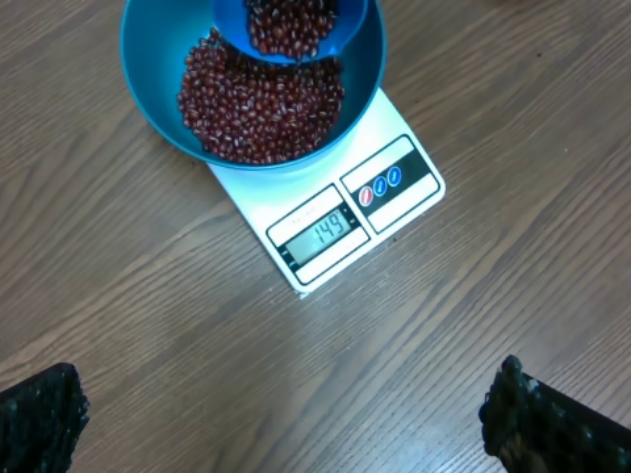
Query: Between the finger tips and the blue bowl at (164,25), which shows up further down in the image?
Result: The finger tips.
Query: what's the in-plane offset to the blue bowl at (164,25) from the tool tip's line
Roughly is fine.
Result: 9 centimetres to the left; 7 centimetres up.
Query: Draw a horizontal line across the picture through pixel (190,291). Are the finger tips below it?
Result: Yes.
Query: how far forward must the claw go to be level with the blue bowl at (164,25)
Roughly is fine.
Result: 27 centimetres.
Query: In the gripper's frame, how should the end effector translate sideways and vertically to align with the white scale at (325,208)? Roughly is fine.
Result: 3 centimetres to the right; 6 centimetres down.
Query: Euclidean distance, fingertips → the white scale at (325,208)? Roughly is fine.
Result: 26 centimetres.
